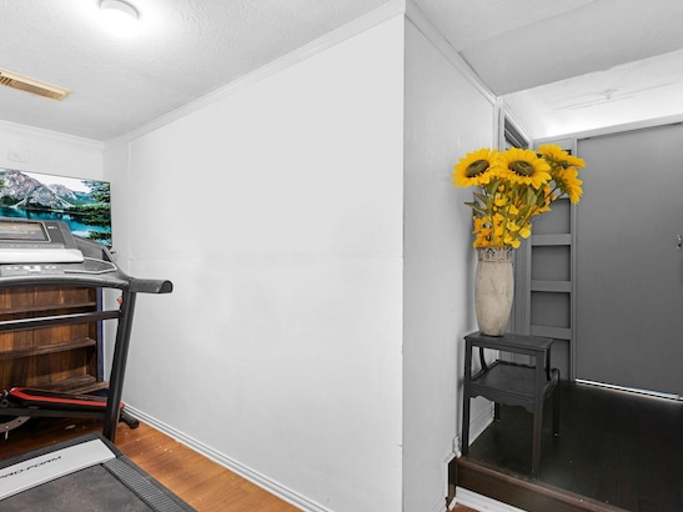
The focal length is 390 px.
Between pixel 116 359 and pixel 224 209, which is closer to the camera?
pixel 116 359

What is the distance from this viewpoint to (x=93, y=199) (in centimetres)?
344

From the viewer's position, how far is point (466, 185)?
1.98 m

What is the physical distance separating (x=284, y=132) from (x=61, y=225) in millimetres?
1213

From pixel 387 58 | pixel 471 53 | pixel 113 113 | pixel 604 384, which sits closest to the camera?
pixel 387 58

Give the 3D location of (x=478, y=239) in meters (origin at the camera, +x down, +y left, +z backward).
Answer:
(-0.10, -0.78, -2.25)

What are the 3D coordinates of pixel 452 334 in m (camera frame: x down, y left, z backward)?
(0.44, -0.62, -2.21)

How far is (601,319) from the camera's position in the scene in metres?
3.50

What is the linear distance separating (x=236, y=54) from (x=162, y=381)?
2428 millimetres

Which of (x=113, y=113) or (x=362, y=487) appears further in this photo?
(x=113, y=113)

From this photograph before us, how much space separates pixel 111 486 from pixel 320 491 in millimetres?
985

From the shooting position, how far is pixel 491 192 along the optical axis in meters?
2.09

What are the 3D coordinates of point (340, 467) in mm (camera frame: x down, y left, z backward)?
(1058, 8, -1957)

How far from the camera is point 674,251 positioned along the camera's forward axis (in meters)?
3.20

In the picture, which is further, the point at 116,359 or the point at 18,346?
the point at 18,346

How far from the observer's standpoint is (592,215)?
3.55m

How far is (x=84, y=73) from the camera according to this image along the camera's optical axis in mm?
2317

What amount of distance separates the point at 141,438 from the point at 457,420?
2307 mm

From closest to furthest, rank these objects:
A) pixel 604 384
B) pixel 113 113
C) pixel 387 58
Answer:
pixel 387 58 < pixel 113 113 < pixel 604 384

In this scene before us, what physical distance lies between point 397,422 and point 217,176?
6.06 feet

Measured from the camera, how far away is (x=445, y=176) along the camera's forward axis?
2.10 meters

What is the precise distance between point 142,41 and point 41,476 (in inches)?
84.6

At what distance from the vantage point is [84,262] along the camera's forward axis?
1.80m
